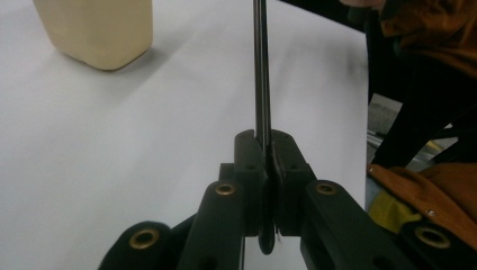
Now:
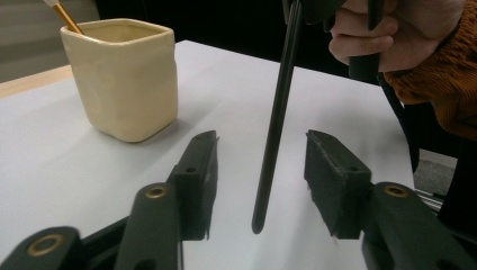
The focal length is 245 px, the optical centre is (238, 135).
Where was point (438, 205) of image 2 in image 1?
[378, 142]
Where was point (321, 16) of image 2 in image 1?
moved
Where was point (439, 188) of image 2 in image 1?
[382, 128]
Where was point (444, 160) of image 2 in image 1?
[391, 104]
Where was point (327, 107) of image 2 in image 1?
[303, 46]
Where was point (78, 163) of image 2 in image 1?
[48, 90]
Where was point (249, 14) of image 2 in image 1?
out of view
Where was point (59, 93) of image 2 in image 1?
out of view
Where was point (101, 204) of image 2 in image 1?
[84, 132]
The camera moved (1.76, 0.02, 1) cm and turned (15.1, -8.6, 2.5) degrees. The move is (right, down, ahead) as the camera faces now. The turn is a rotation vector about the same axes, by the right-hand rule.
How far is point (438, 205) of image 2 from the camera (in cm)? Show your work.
In image 1: (378, 142)
Lens distortion: small
Corrected for the turn = (378, 142) rotated by (-15.1, 8.6, -2.5) degrees = (441, 205)
Shift in x = 441 − 438 = 3 px, too small to triangulate
Estimated depth ≈ 105.9 cm
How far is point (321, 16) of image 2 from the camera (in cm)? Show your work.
In image 1: it moved, so can't triangulate
Estimated depth ≈ 11.1 cm
